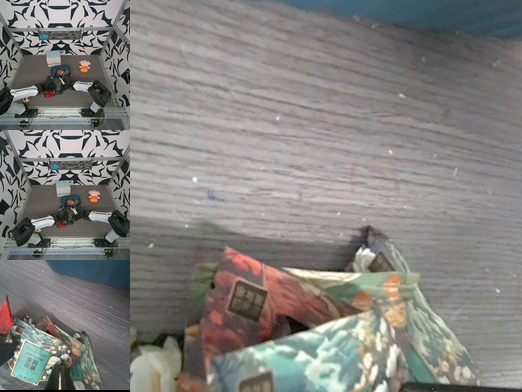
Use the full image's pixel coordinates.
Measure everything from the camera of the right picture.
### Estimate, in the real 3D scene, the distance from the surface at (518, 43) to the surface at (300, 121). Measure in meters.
0.116

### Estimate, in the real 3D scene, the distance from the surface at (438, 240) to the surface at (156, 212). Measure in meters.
0.108

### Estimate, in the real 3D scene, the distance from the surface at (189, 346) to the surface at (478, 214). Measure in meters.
0.130

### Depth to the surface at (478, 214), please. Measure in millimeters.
202

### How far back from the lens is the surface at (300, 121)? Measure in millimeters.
152

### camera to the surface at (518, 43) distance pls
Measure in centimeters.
22.3

